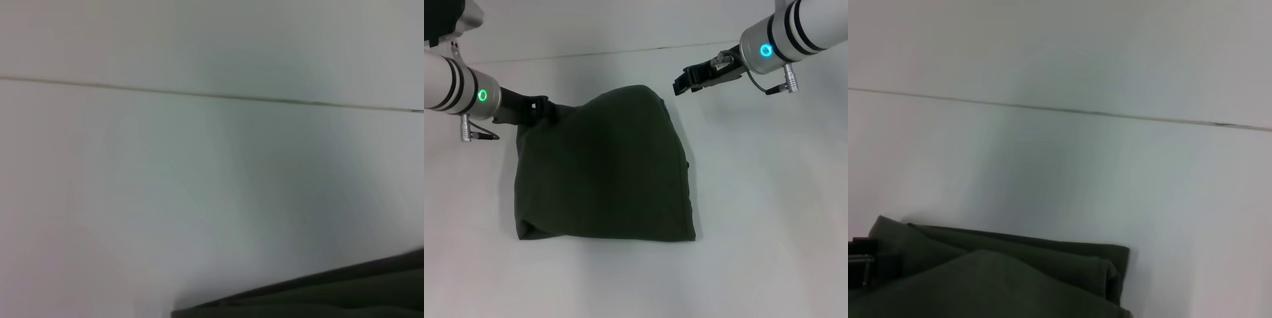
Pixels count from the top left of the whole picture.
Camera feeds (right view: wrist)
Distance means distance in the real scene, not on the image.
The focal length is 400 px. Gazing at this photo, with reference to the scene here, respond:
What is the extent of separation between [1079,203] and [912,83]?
0.959 feet

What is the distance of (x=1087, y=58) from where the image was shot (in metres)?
0.443

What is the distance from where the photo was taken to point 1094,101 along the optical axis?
0.404m

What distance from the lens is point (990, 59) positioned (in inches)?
19.25

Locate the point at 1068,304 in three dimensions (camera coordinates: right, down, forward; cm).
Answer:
(0.3, 9.7, 27.1)

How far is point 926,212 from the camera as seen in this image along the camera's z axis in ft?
1.240

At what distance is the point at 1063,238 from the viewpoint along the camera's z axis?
32.6 centimetres

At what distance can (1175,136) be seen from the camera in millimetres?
355

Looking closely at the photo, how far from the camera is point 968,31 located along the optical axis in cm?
53.6

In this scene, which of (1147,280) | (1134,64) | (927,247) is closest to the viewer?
(1147,280)

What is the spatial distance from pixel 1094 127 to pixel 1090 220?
9.8cm

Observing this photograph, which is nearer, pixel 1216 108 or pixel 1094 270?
pixel 1094 270

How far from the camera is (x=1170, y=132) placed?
1.175 ft

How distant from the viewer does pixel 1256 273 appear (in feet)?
0.900

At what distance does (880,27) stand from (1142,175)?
0.482 m

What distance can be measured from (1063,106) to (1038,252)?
6.25 inches

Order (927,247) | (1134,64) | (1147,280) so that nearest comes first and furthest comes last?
(1147,280), (927,247), (1134,64)

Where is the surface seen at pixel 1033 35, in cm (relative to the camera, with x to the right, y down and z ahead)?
(-3.8, -15.4, 49.4)

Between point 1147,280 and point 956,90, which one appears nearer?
point 1147,280

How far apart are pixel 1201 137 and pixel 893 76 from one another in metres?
0.394

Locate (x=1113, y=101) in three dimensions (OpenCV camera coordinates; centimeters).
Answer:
(4.9, -5.9, 39.7)

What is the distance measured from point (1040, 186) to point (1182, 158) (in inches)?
4.96

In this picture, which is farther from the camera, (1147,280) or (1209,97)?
(1209,97)
